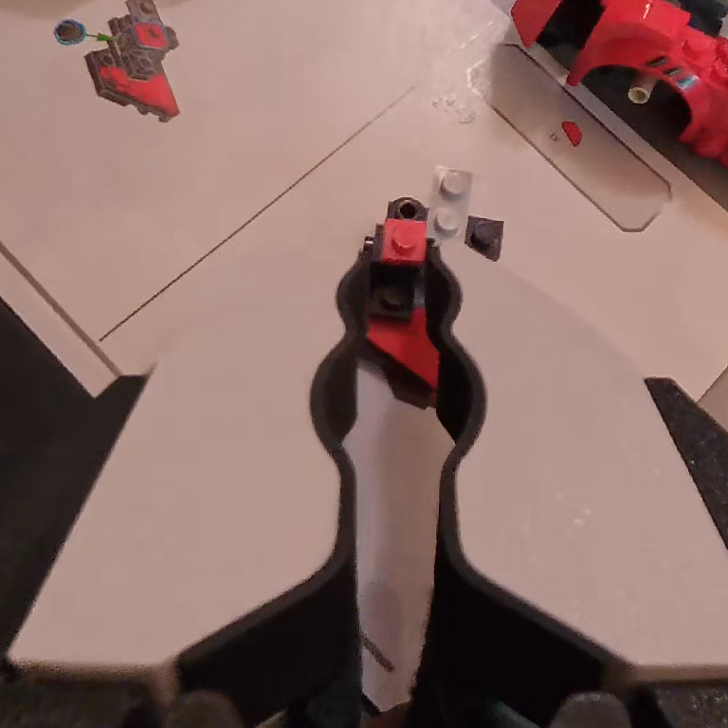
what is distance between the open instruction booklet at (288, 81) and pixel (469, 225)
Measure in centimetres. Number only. 5.3
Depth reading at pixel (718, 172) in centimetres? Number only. 17.1
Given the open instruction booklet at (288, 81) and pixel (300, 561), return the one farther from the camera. open instruction booklet at (288, 81)
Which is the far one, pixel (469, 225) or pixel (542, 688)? pixel (469, 225)
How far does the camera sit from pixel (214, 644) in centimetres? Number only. 6.8
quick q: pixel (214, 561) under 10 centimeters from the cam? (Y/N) Y
